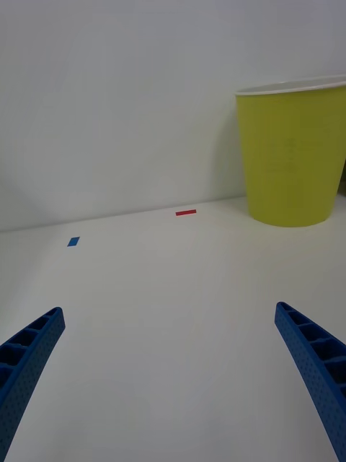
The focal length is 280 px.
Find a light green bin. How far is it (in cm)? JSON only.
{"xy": [292, 159], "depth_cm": 44.8}
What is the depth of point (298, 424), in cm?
22.8
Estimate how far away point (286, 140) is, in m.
0.435
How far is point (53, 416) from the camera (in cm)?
26.1
